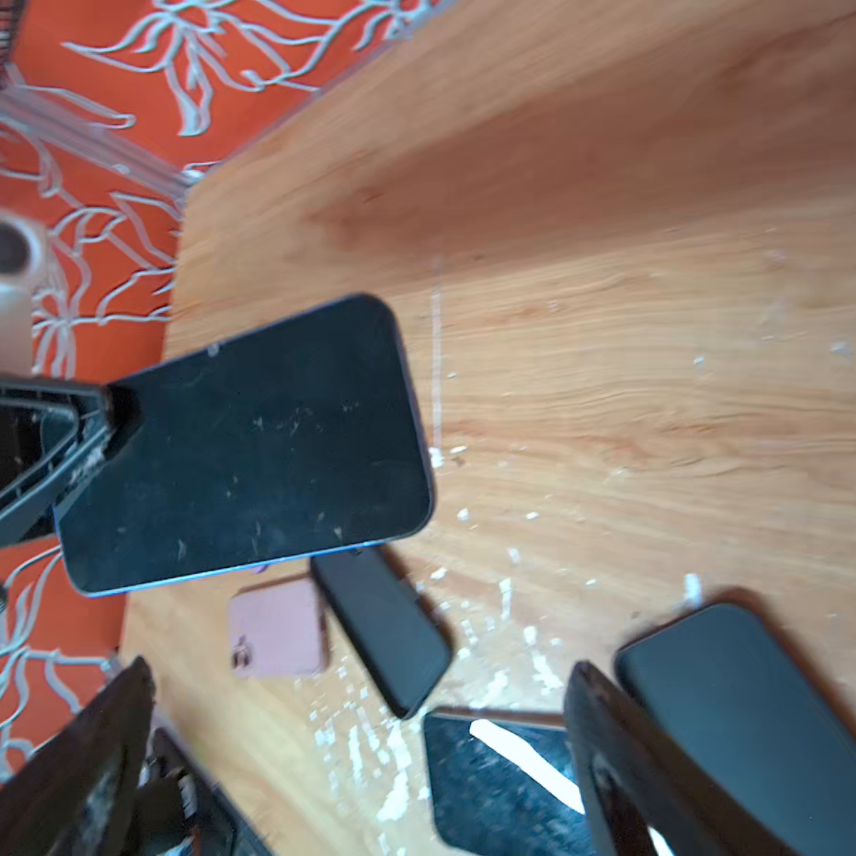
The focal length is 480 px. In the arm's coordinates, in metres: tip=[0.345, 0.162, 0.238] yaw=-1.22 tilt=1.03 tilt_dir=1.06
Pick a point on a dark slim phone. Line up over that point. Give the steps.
Dark slim phone: at (499, 815)
Spot straight below the gripper: (676, 598)
Gap right in the image ≈ -0.104 m
Gap up in the image ≈ -0.118 m
Image right, in the arm's axes = (cos(yaw), sin(yaw)) = (cos(-1.22), sin(-1.22)) = (0.344, -0.939)
Image up, in the arm's axes = (-sin(yaw), cos(yaw)) = (0.939, 0.344)
Move = gap right × image right + gap up × image up = -0.104 × (0.344, -0.939) + (-0.118) × (0.939, 0.344) = (-0.147, 0.057) m
Goal = tip + move = (0.345, 0.162) + (-0.147, 0.057) = (0.198, 0.219) m
Distance to move = √((-0.147)² + 0.057²) = 0.158 m
Already lined up (within 0.02 m)? 0.158 ≥ 0.02, so no
